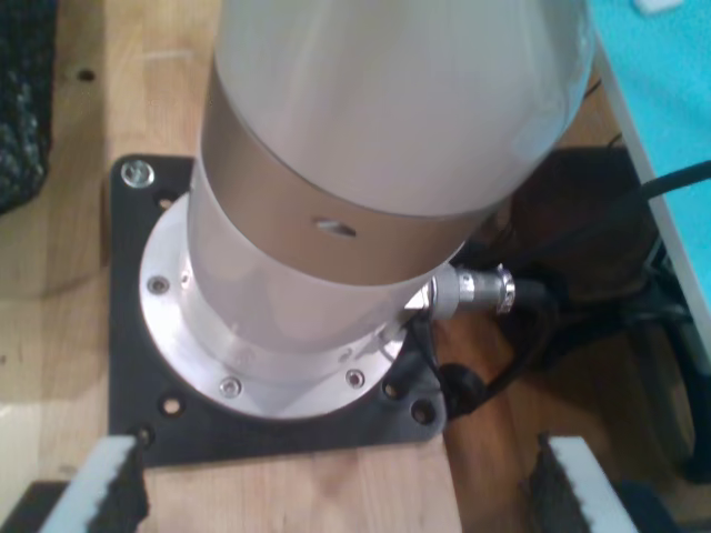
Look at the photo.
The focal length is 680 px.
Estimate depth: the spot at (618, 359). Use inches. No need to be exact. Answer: 49
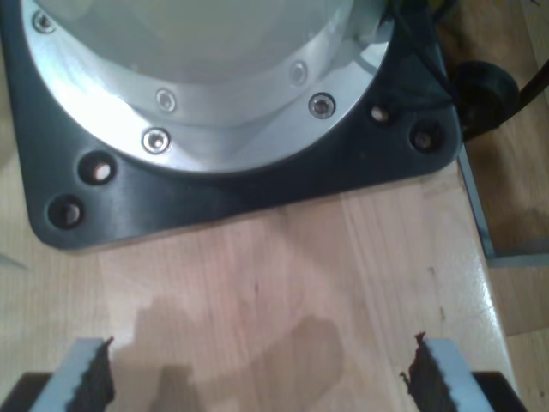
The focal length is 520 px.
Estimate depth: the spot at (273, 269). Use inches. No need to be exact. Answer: 7
